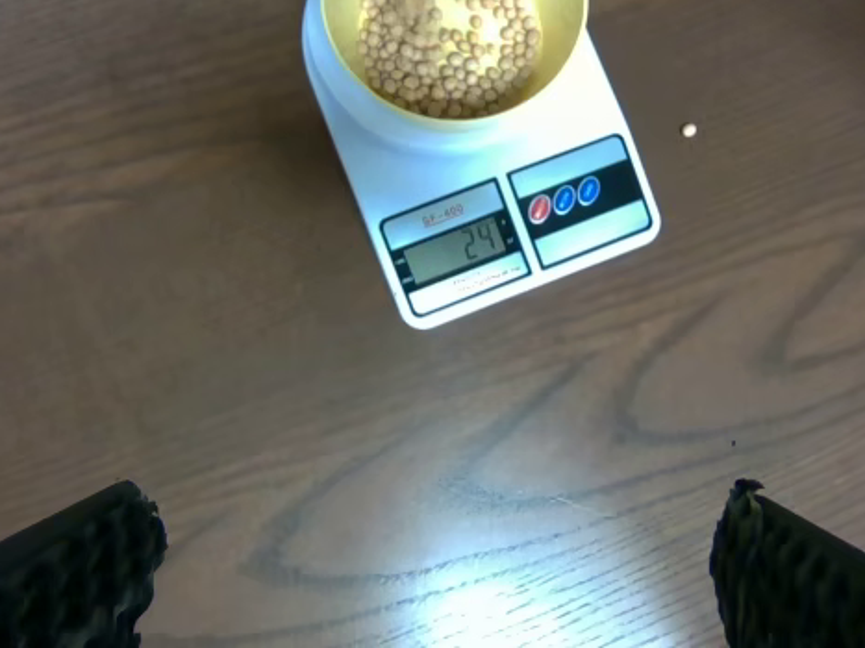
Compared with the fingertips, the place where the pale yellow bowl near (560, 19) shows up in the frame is higher.
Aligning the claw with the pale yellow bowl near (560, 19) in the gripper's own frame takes 6 centimeters right and 7 centimeters up.
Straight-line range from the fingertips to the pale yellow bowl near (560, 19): 27 centimeters.
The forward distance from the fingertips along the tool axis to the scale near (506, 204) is 24 centimeters.
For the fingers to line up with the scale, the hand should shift 3 centimeters right.
